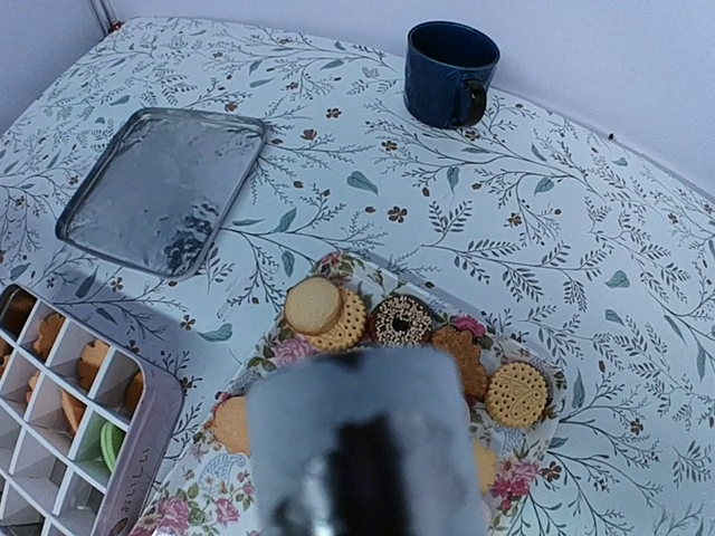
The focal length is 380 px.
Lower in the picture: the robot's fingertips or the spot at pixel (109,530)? the spot at pixel (109,530)
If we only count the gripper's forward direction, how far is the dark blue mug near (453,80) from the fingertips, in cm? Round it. 28
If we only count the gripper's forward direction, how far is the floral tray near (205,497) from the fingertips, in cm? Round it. 6
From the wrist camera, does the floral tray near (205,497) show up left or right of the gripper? left
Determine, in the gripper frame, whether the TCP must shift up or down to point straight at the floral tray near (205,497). down
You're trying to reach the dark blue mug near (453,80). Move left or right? right
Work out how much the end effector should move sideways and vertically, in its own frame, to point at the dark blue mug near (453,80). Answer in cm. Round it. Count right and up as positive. [8, 11]
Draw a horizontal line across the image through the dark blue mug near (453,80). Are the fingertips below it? yes
